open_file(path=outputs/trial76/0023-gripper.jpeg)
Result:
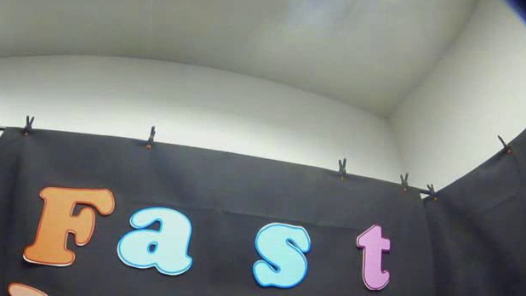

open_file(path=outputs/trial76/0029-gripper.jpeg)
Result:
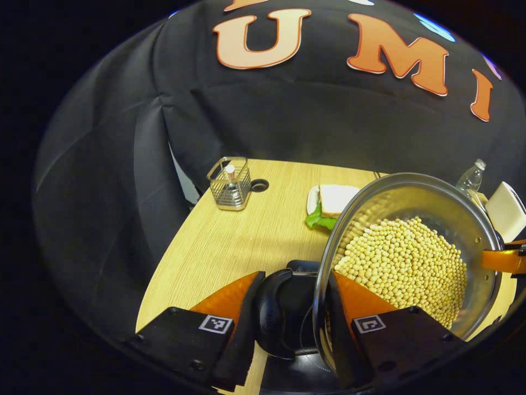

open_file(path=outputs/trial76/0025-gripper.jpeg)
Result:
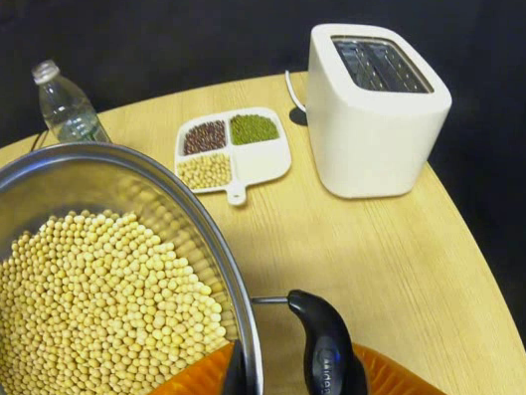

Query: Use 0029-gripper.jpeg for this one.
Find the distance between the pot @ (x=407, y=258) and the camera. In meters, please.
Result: 0.135 m
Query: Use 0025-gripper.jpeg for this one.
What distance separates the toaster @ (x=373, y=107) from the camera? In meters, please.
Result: 0.273 m
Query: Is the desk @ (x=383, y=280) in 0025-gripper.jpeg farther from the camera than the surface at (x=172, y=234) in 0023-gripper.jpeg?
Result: no
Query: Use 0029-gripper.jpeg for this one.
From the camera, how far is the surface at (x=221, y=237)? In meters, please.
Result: 0.438 m
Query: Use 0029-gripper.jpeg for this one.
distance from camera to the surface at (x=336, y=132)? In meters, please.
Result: 0.489 m
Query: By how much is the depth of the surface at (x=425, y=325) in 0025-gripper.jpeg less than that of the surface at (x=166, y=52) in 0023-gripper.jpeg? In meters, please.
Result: 1.198 m
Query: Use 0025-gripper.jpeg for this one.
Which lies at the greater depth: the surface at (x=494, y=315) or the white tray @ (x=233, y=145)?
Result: the white tray @ (x=233, y=145)
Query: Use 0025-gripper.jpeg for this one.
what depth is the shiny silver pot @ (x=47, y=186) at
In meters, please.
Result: 0.206 m
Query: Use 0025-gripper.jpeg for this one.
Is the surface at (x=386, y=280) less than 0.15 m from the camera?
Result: no
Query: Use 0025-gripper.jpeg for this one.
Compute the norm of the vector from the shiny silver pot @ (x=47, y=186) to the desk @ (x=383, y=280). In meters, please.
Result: 0.333 m
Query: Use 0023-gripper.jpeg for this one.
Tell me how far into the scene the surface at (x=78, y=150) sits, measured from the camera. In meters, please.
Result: 0.597 m
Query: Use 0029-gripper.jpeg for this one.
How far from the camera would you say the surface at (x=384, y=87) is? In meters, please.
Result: 0.291 m
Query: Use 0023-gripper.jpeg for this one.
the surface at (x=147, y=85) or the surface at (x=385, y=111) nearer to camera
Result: the surface at (x=147, y=85)
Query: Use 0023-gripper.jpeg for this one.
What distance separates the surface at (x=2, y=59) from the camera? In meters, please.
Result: 1.156 m
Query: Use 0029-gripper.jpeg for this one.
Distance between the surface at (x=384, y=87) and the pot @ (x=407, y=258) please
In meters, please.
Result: 0.479 m
